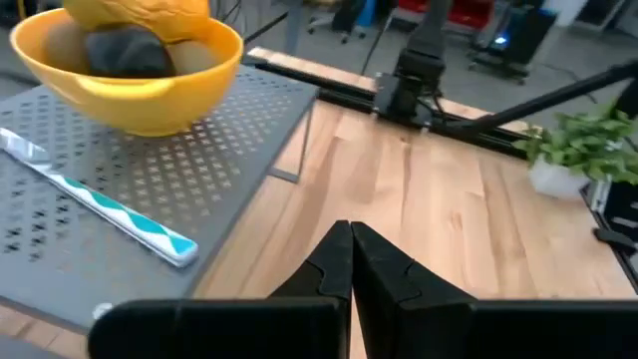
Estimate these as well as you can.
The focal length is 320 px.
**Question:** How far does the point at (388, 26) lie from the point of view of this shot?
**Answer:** Somewhere near 410.2 cm.

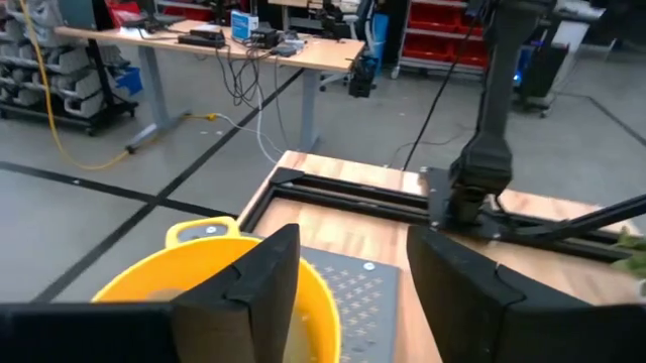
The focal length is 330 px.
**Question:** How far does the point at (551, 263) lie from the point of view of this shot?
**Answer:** Somewhere near 55.4 cm.

